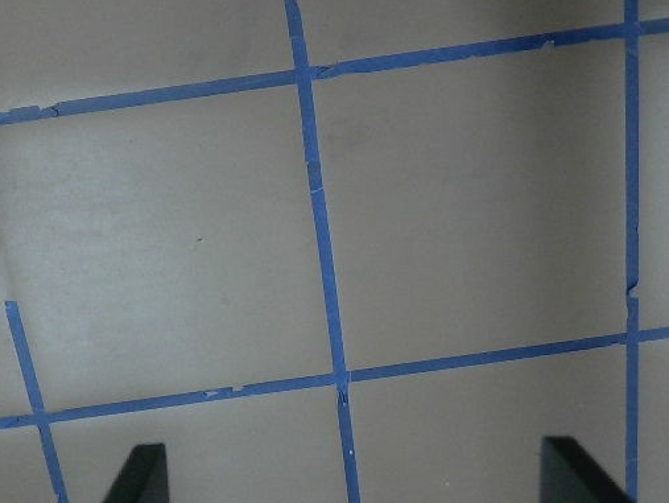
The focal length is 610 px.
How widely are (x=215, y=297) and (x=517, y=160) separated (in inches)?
9.83

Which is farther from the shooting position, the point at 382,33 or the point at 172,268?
the point at 172,268

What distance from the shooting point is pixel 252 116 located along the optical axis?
0.437 metres

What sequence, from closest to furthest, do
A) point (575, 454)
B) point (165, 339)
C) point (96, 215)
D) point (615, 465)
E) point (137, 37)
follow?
point (575, 454)
point (137, 37)
point (96, 215)
point (165, 339)
point (615, 465)

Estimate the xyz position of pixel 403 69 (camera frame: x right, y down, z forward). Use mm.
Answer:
(49, -130, 436)

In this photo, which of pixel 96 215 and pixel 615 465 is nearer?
pixel 96 215

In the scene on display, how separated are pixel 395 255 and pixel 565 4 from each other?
214 mm

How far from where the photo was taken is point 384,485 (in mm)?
525

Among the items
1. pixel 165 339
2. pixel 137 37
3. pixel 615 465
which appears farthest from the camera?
pixel 615 465

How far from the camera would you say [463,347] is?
497mm

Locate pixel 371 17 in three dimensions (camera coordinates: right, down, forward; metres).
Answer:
(0.026, -0.163, 0.425)

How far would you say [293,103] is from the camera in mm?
437

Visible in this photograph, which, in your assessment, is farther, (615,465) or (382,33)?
(615,465)

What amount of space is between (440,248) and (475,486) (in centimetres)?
21.3

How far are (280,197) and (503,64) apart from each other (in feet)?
0.611

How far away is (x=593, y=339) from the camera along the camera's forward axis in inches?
19.80

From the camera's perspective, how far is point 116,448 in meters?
0.499

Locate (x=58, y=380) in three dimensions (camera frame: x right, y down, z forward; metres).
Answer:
(-0.219, 0.103, 0.480)

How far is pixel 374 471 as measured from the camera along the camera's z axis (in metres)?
0.521

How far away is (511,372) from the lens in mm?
506

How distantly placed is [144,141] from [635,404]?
17.51 inches

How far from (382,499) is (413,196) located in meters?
0.261

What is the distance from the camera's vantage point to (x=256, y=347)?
1.589 ft
